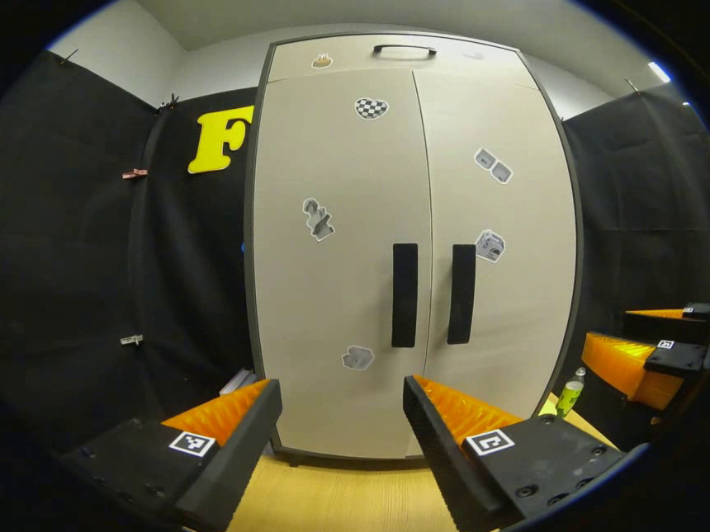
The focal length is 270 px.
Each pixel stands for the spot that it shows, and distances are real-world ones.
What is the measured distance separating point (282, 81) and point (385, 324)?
1.618ft

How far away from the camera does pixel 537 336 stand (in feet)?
1.105

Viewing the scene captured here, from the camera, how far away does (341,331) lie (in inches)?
14.59

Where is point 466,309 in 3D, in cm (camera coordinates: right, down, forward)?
(14.1, 6.3, 30.8)

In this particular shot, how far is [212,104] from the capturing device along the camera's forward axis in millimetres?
798

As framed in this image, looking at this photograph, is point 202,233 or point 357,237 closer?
point 357,237

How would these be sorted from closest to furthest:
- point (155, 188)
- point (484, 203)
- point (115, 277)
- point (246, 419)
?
point (246, 419)
point (484, 203)
point (115, 277)
point (155, 188)

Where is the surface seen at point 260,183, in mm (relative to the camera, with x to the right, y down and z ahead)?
(-142, -142, 363)

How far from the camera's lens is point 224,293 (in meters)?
0.873

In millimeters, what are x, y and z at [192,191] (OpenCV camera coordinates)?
(-608, -315, 821)

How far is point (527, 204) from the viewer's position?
0.320 metres

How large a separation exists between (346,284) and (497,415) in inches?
11.38

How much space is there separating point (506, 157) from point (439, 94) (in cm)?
15.2

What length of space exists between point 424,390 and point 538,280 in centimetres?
32.0

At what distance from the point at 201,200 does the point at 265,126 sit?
2.093 feet

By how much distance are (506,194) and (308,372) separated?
0.429 metres

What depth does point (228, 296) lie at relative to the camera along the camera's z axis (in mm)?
876

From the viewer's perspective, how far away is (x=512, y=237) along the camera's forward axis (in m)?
0.328

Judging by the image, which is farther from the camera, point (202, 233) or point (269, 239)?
point (202, 233)

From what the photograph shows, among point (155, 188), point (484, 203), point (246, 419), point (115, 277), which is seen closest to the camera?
point (246, 419)

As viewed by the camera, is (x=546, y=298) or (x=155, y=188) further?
(x=155, y=188)

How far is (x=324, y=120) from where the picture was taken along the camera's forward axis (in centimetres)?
34.1

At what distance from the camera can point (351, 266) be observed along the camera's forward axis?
0.358m
